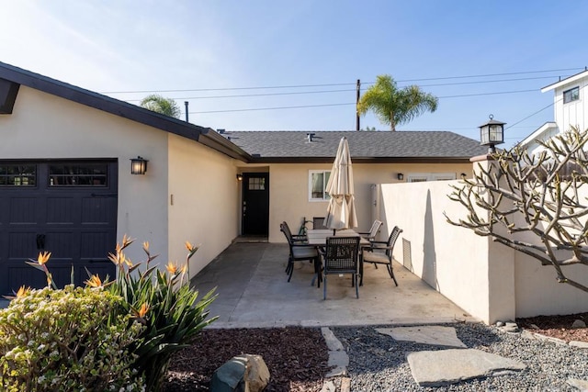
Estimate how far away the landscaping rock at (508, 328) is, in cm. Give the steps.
Edge pixels: (497, 326), (519, 328)
Actual size: about 29.2 cm
Apparent size = sqrt((519 - 497)^2 + (328 - 326)^2) = 22 px
Focal length: about 310 px
Distance from the camera = focal length * actual size / apparent size = 310 * 29.2 / 22 = 411.5 cm
